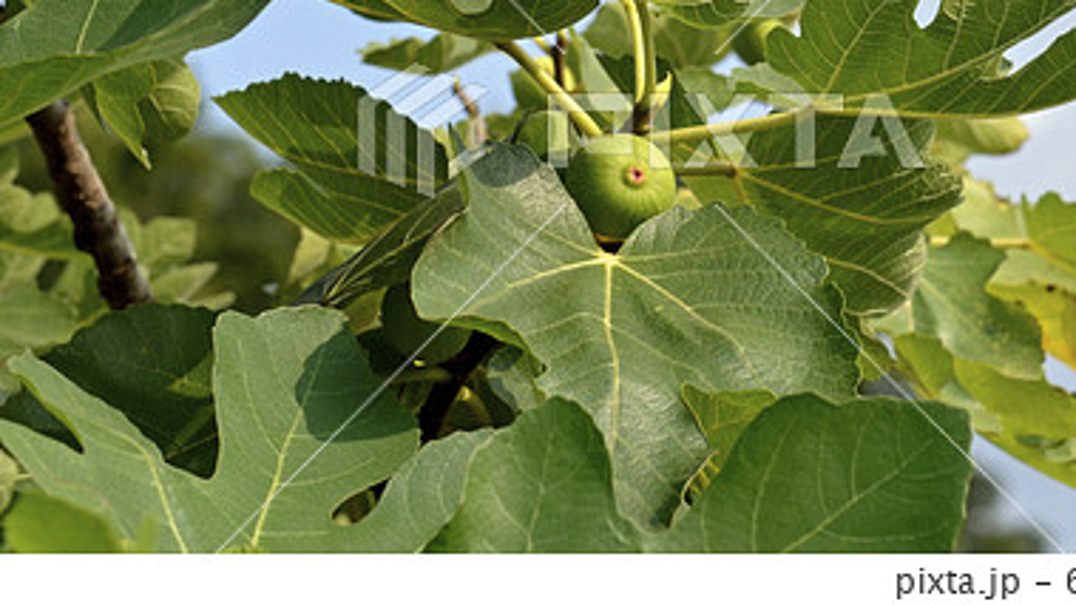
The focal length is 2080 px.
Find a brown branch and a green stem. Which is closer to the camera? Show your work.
Brown branch: pixel (89, 205), depth ≈ 93.1 cm
Green stem: pixel (733, 126), depth ≈ 78.6 cm
Depths: 78.6 < 93.1
Closer to the camera: green stem
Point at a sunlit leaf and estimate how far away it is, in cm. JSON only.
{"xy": [634, 313], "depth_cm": 69.3}
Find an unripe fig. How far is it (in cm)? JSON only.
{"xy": [620, 183], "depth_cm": 73.0}
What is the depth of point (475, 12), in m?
0.75
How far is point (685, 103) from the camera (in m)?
0.80
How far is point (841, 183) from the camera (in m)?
0.77
